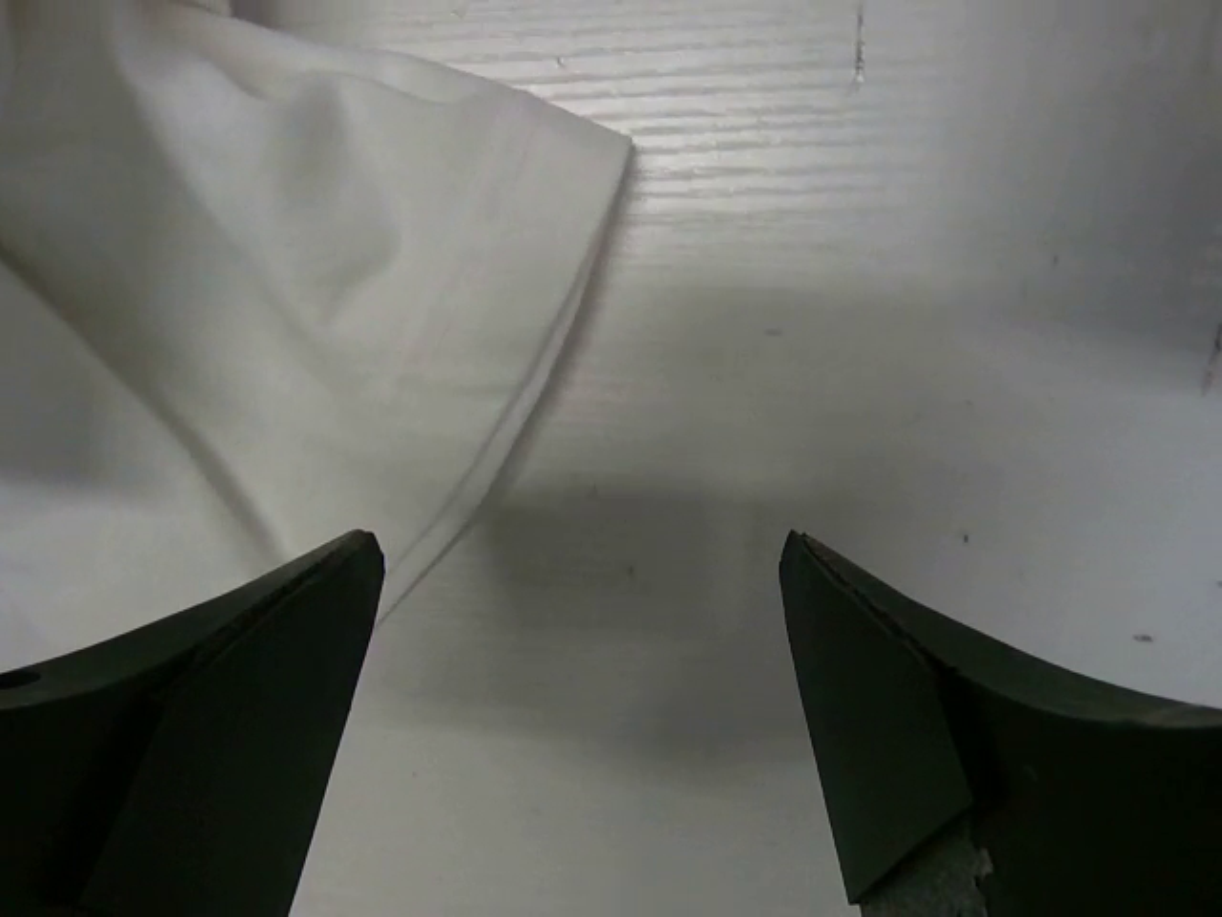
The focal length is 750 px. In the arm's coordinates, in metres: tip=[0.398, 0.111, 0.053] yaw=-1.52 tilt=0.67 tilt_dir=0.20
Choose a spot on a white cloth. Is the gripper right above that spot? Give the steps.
White cloth: pixel (294, 272)
Where the gripper would land: (604, 502)
Error right in the picture ≈ -0.073 m
Error up in the picture ≈ 0.055 m
Picture right, in the arm's axes = (cos(yaw), sin(yaw)) = (cos(-1.52), sin(-1.52)) = (0.051, -0.999)
Picture up, in the arm's axes = (-sin(yaw), cos(yaw)) = (0.999, 0.051)
Move = error right × picture right + error up × picture up = -0.073 × (0.051, -0.999) + 0.055 × (0.999, 0.051) = (0.051, 0.076) m
Target = tip + move = (0.398, 0.111) + (0.051, 0.076) = (0.449, 0.187) m
Distance to move = √(0.051² + 0.076²) = 0.092 m
Lined up (within 0.02 m)? 0.092 ≥ 0.02, so no
